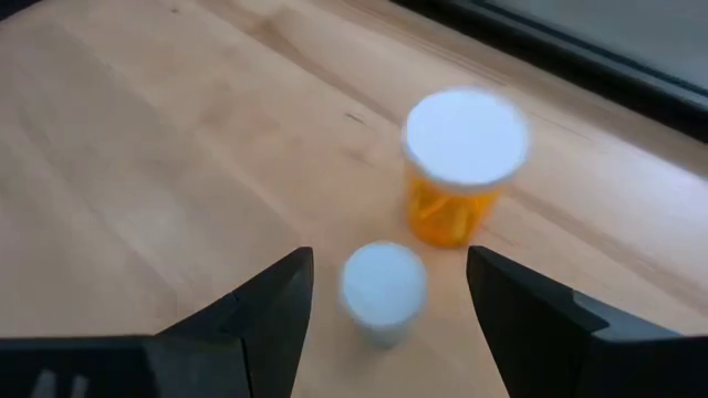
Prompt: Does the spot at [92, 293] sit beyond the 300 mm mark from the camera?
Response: No

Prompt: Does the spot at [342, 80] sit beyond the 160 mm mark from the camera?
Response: Yes

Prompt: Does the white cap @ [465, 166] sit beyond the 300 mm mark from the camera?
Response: No

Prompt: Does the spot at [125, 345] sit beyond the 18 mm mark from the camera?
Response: Yes

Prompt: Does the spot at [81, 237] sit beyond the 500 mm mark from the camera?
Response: No

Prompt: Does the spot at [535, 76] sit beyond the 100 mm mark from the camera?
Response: Yes

